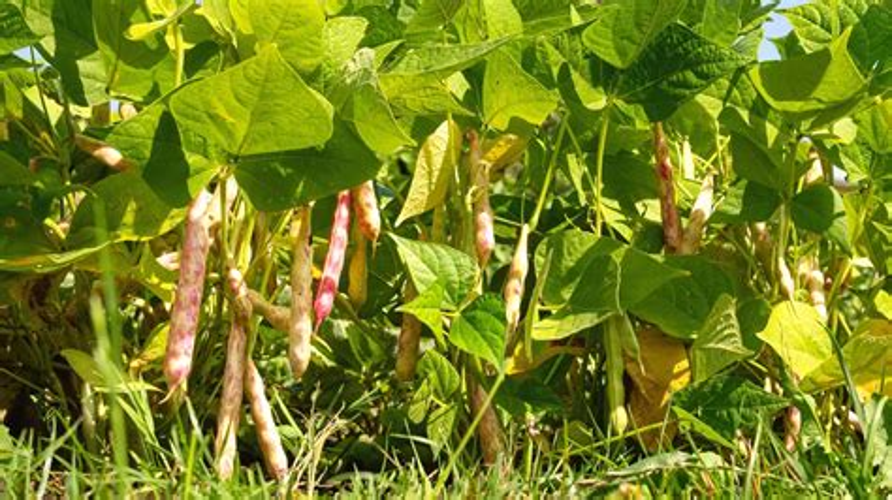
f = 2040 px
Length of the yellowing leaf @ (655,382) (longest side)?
~0.09 metres.

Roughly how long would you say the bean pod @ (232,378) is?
~0.14 metres.

